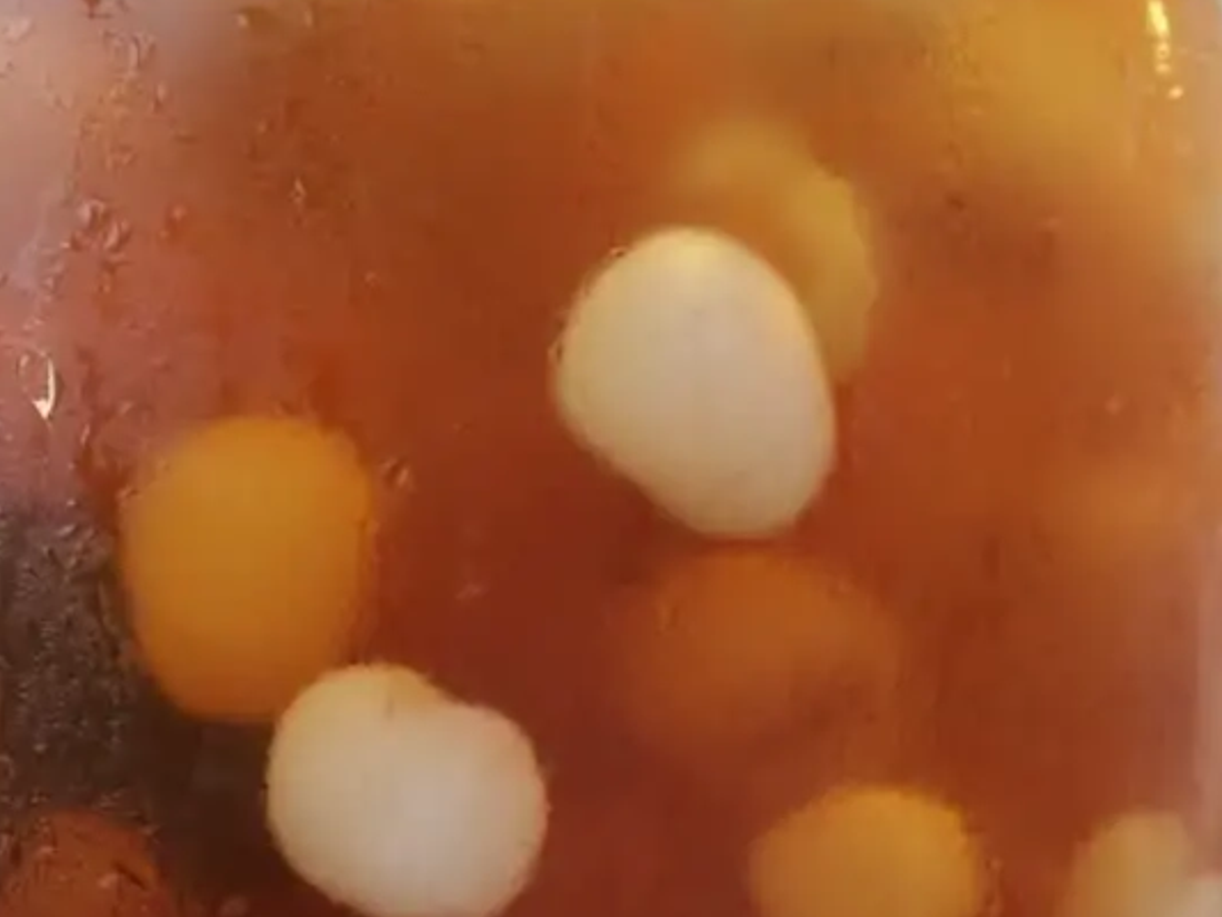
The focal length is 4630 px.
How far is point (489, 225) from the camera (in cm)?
34.7
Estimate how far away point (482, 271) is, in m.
0.346
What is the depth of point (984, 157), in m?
0.363
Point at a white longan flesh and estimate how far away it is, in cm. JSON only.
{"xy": [698, 381], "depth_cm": 34.8}
